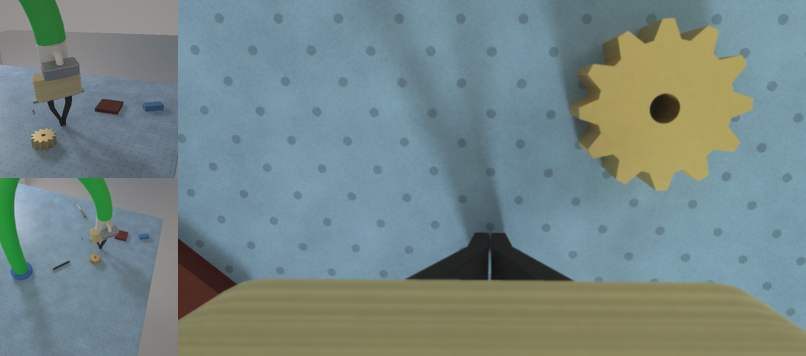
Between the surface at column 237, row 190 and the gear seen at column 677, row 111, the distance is 17 centimeters.
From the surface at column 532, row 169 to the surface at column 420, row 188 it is 5 centimeters.
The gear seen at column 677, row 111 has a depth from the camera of 13 centimeters.
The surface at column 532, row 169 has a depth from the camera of 15 centimeters.
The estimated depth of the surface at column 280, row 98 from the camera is 15 centimeters.
